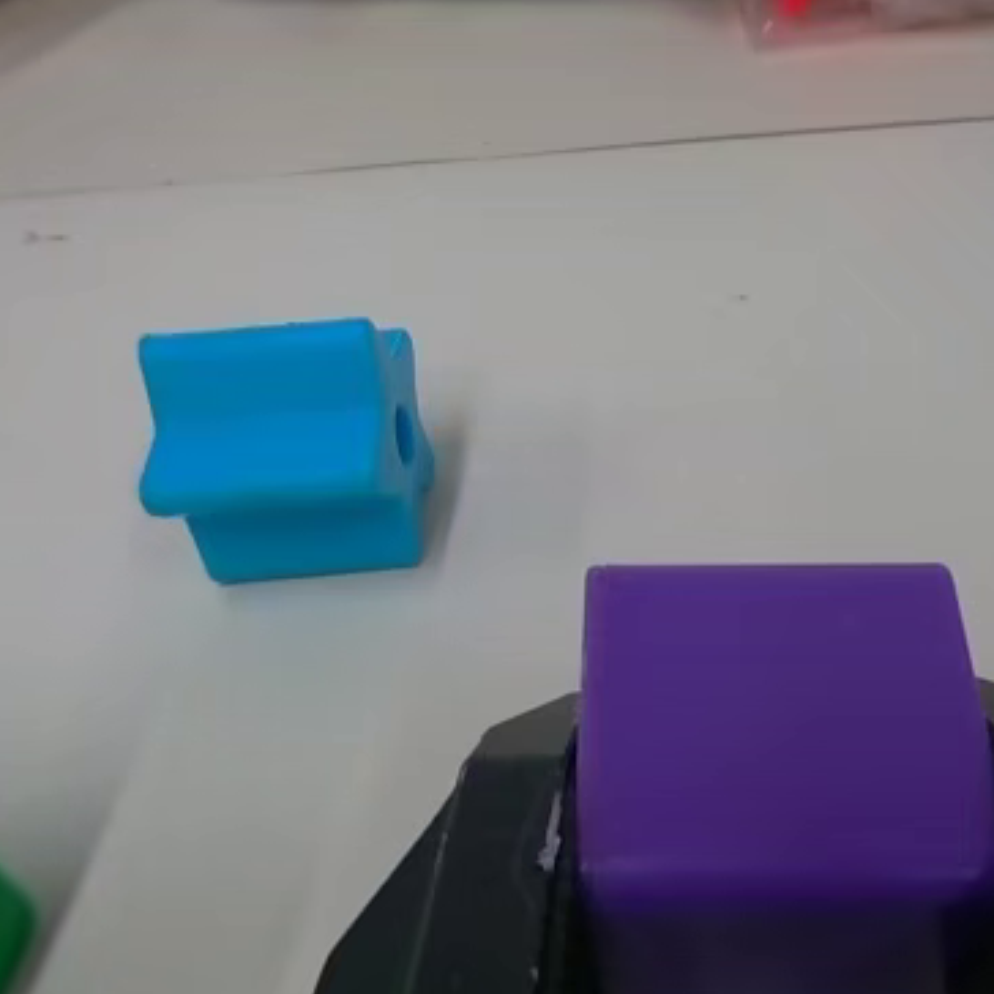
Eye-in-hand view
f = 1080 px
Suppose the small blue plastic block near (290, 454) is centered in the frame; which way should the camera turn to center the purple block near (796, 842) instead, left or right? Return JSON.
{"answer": "right"}
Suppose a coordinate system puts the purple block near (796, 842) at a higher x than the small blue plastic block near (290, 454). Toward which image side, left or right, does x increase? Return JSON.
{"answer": "right"}
